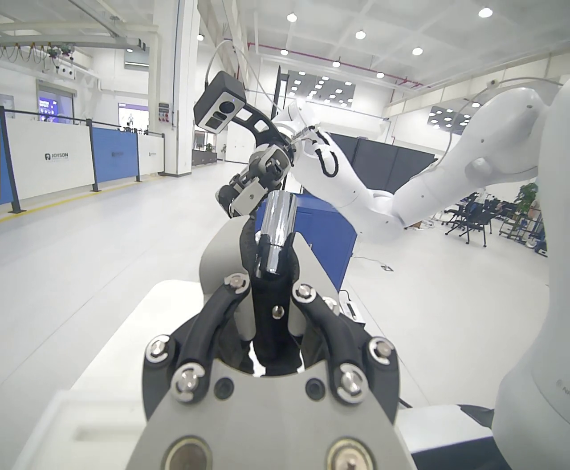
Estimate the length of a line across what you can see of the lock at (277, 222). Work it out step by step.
Physical size ≈ 4.6 cm
Edges: (267, 270), (285, 191)
Size in pixels = √((285 - 267)² + (270 - 191)²) = 81 px
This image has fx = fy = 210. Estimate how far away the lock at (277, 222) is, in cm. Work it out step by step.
Distance from the camera = focal length × physical size / size in pixels = 210 × 4.6 / 81 = 11.9 cm
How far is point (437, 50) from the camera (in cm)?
438.0
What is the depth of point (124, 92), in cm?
524.4
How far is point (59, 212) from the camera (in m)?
2.58
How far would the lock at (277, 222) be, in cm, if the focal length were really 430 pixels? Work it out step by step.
Distance from the camera = focal length × physical size / size in pixels = 430 × 4.6 / 81 = 24.4 cm
